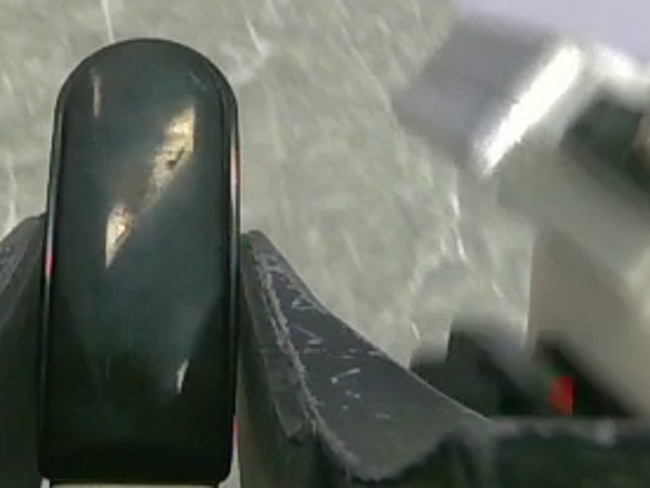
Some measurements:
(1) farther from camera: the spot at pixel (67, 338) or the spot at pixel (316, 3)? Answer in a sentence.
Solution: The spot at pixel (316, 3) is more distant.
(2) Between the spot at pixel (8, 449) and the spot at pixel (189, 93), what's the distance? Round it. Tell me briefly.
Solution: About 6 cm, straight-line.
(3) Distance, the spot at pixel (413, 420) to the spot at pixel (67, 338)? Round it. Tell me briefly.
Solution: 6 cm or so.
